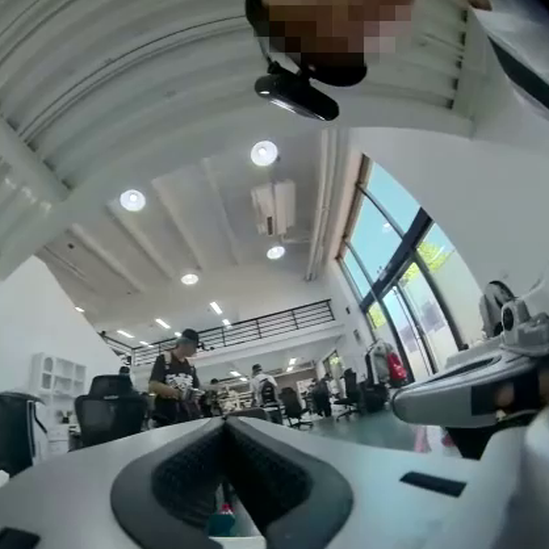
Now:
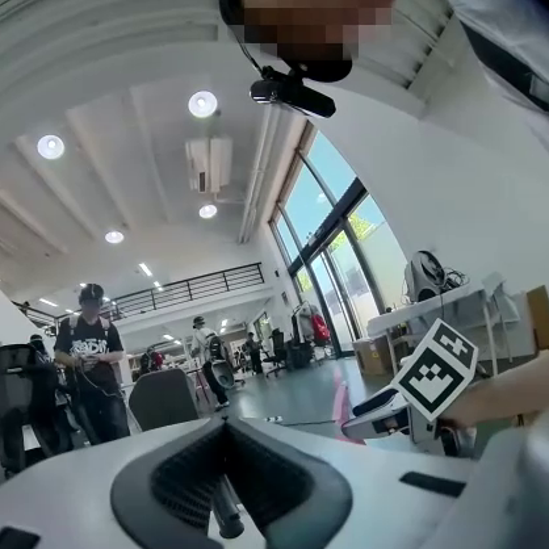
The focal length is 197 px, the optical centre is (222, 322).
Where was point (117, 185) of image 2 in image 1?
[191, 232]
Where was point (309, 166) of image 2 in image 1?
[372, 199]
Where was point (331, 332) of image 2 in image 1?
[407, 372]
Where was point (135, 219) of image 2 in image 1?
[208, 262]
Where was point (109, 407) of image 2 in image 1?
hidden
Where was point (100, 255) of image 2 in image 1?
[176, 294]
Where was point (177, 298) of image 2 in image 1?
[247, 336]
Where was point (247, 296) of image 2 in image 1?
[317, 334]
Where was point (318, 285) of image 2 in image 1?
[392, 321]
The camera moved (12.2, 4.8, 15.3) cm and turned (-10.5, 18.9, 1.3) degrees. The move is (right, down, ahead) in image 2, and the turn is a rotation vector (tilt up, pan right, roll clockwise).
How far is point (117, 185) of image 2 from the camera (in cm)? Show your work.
Same point in image 1: (191, 232)
Lens distortion: too large to triangulate
Estimated depth ≈ 465.9 cm
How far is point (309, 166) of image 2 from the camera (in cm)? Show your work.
Same point in image 1: (372, 199)
Lens distortion: too large to triangulate
Estimated depth ≈ 327.6 cm
